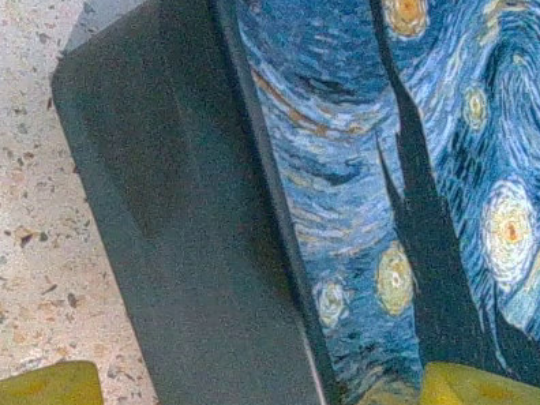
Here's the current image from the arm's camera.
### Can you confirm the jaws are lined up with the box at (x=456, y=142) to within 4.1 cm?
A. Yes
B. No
B

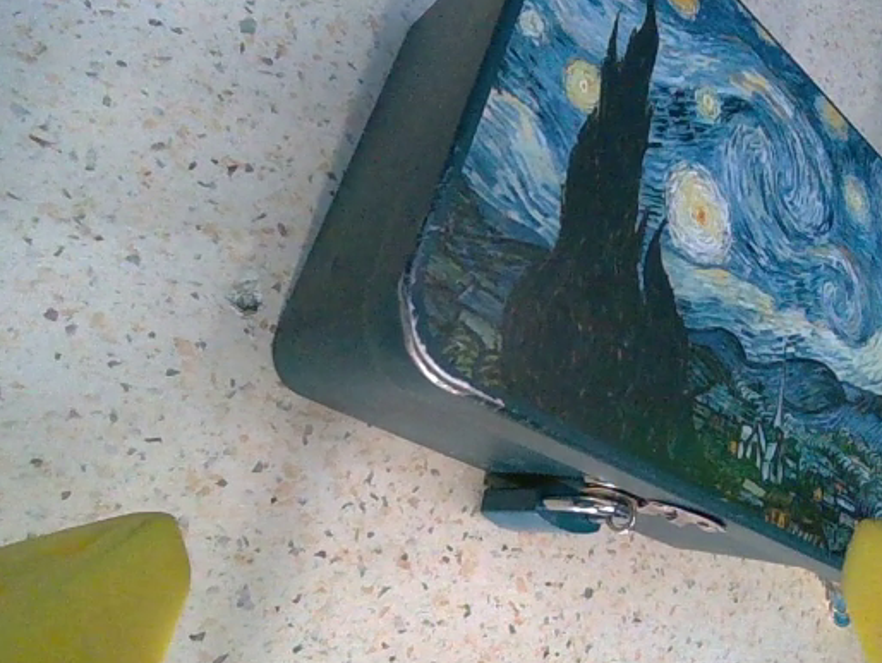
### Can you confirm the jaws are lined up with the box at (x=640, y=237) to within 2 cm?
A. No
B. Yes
A

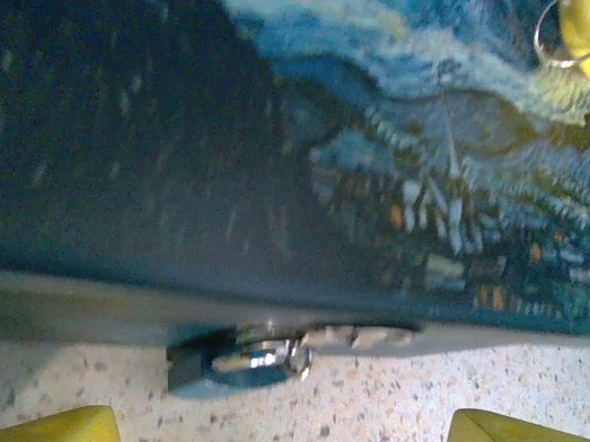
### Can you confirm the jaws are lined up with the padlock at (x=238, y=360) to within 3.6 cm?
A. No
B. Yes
B

